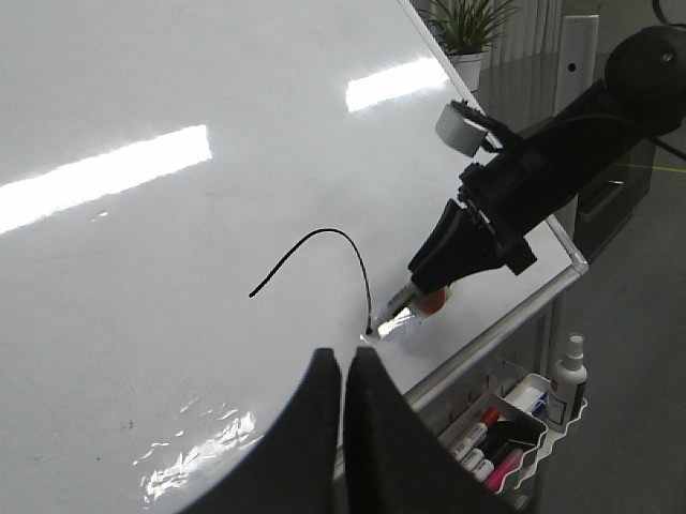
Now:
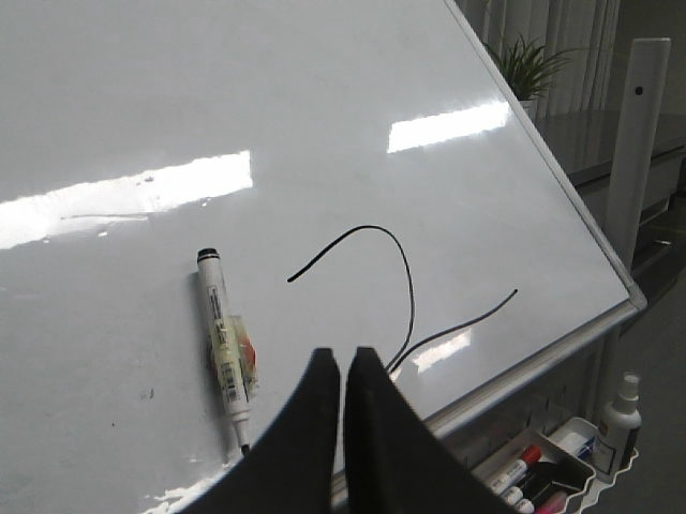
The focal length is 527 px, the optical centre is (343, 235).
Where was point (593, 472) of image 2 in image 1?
[545, 428]
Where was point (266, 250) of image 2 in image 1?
[226, 269]
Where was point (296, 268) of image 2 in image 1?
[256, 282]
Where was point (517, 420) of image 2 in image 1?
[476, 384]
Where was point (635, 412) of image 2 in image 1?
[581, 368]
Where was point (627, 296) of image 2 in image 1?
[570, 262]
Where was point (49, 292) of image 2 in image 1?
[20, 342]
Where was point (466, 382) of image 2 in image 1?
[424, 367]
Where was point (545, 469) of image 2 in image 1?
[503, 428]
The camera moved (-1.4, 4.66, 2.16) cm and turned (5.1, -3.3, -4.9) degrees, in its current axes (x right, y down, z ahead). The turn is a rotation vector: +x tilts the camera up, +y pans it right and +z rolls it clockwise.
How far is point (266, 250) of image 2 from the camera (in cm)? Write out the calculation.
Same point in image 1: (226, 269)
Lens distortion: small
Without the rotation = (226, 269) rotated by (-5.1, 3.3, 4.9) degrees = (252, 307)
Parallax in y = 307 − 250 = 57 px
Pixels from centre = 307 − 235 = 72 px
Depth = (focal length × move down − pixels from centre × move ahead) ÷ parallax = (527 × 4.66 − 72 × 2.16) ÷ 57 = (2455.82 − 155.52) ÷ 57 = 2300.3 ÷ 57 = 40.4 cm
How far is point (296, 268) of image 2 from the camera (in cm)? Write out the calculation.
Same point in image 1: (256, 282)
Lens distortion: small
Without the rotation = (256, 282) rotated by (-5.1, 3.3, 4.9) degrees = (280, 323)
Parallax in y = 323 − 268 = 55 px
Pixels from centre = 323 − 235 = 88 px
Depth = (focal length × move down − pixels from centre × move ahead) ÷ parallax = (527 × 4.66 − 88 × 2.16) ÷ 55 = (2455.82 − 190.08) ÷ 55 = 2265.74 ÷ 55 = 41.2 cm
